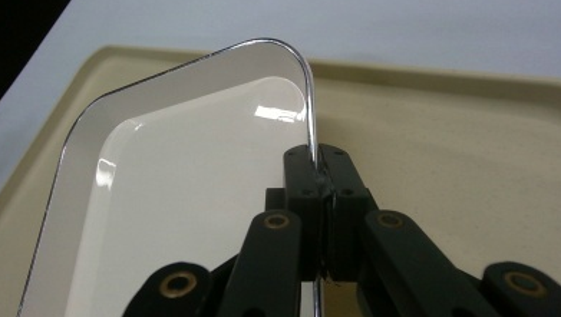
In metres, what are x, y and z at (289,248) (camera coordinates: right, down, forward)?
(0.002, 0.018, 0.062)

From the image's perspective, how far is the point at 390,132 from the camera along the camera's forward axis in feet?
0.431

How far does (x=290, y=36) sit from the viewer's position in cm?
18.9

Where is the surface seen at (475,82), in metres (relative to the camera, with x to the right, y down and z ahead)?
(0.073, -0.028, 0.114)

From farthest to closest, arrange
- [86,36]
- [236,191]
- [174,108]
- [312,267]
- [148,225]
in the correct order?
[86,36] → [174,108] → [148,225] → [236,191] → [312,267]

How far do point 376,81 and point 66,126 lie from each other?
0.280m

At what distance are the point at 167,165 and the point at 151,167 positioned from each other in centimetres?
1.1

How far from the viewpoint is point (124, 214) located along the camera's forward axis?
170 millimetres

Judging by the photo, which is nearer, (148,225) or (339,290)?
(339,290)

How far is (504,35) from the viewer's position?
126mm

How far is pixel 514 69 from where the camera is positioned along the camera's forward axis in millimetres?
119

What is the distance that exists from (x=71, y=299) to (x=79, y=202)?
51 millimetres

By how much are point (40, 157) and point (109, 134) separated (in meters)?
0.143

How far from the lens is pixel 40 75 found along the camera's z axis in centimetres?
38.1

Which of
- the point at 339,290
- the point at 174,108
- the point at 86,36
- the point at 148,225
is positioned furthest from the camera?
the point at 86,36

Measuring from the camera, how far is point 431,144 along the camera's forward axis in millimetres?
122

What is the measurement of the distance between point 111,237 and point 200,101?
0.087m

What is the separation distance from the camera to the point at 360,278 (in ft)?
0.237

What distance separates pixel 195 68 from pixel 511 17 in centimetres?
14.6

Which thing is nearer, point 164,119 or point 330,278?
point 330,278

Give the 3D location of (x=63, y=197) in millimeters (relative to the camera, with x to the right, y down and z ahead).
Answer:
(-122, 22, 178)

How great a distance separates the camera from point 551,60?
0.114m

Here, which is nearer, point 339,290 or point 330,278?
point 330,278
